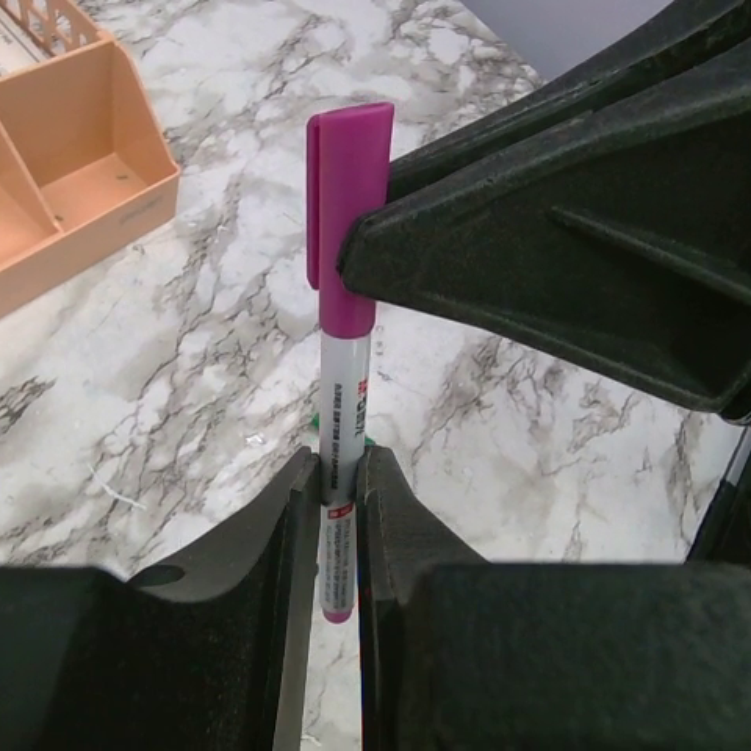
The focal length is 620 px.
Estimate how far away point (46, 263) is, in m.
0.335
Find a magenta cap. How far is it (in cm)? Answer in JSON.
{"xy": [349, 140], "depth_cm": 9.4}
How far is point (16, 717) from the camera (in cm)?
2.9
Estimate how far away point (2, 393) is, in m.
0.326
